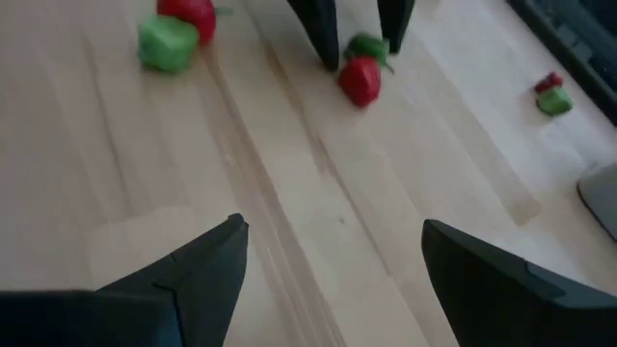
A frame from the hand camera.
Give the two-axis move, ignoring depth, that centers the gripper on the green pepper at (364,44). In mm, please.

right by 34 mm and up by 66 mm

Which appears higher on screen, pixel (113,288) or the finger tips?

the finger tips

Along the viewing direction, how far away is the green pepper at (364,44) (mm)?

258 mm

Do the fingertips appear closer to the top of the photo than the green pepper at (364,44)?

no

